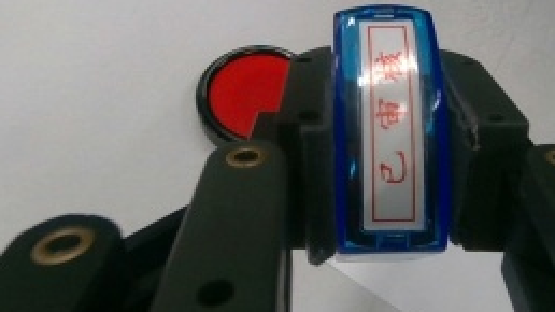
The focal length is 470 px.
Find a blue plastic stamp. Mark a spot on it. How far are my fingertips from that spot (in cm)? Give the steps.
Where the fingertips would meet: at (369, 113), depth ≈ 10.8 cm
Blue plastic stamp: at (390, 100), depth ≈ 9.9 cm
Ahead = object depth − fingertip depth = 9.9 − 10.8 = -0.9 cm
Right of the fingertips ≈ 0.4 cm
Down from the fingertips ≈ -0.2 cm
Total distance = √(ahead² + right² + down²) = √((-0.9)² + 0.4² + (-0.2)²) = 1.0 cm
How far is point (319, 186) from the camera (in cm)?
9.1
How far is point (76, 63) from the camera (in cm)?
25.0
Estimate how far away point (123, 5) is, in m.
0.277
